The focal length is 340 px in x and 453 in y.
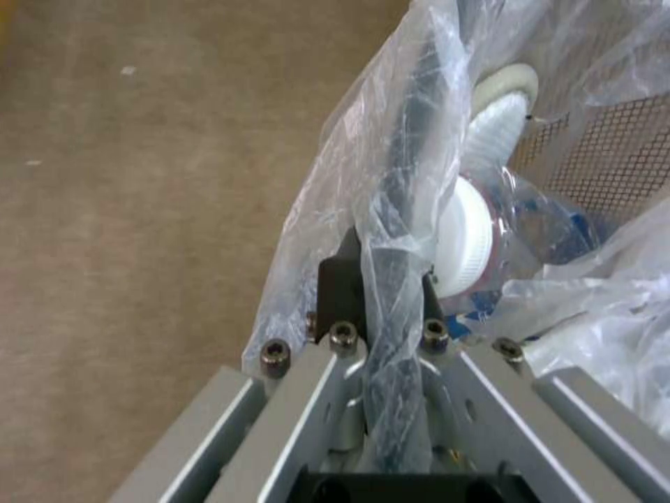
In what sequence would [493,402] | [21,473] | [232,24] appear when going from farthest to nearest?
1. [232,24]
2. [21,473]
3. [493,402]

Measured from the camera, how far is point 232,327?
1.345 feet

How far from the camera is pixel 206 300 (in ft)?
1.357

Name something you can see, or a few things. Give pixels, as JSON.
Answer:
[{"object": "black mesh wall", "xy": [601, 154]}]

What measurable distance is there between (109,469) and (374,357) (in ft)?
1.217

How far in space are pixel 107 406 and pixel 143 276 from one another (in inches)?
4.41

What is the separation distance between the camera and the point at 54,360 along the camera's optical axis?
36.2 cm

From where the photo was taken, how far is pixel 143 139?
46.3 cm

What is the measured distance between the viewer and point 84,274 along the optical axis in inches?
15.54

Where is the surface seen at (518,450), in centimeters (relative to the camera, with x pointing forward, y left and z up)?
(6.9, -3.8, -3.0)

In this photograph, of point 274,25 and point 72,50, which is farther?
point 274,25

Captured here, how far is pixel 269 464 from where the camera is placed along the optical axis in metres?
0.060

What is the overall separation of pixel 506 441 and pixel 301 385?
0.045 metres

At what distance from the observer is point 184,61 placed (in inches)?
20.45

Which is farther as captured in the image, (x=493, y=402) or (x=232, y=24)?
(x=232, y=24)

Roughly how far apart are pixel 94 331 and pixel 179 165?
18.6cm

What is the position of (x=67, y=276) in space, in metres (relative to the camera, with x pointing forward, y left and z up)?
(0.390, 0.309, -0.018)

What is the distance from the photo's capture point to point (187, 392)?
378 mm
